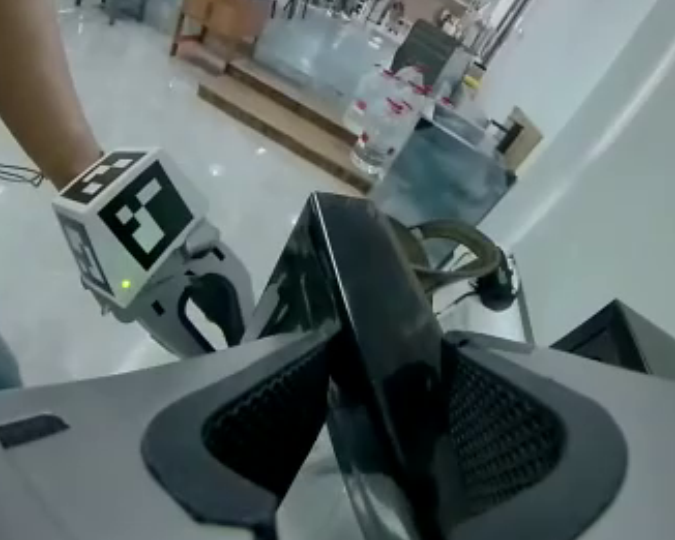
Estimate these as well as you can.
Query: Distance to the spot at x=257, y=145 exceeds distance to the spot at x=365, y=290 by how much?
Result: about 171.9 centimeters
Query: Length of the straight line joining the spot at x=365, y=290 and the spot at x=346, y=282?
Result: about 0.8 centimeters
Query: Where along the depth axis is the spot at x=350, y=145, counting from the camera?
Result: about 207.9 centimeters
